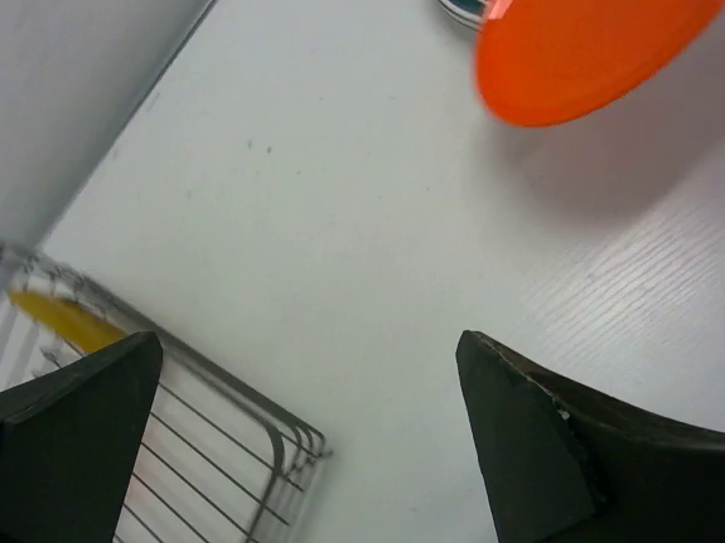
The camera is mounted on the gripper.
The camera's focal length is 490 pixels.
I need the approach-axis distance from the fingertips to the dish rack at [233, 445]. In cm, please.
Answer:
7.9 centimetres or so.
Where in the image can you see the yellowish-brown plate?
Answer:
[69, 319]
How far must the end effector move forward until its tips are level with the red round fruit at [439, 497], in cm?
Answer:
I'd need a view that shows the red round fruit, and this one doesn't.
Check whether the camera can see an orange plate.
Answer:
Yes
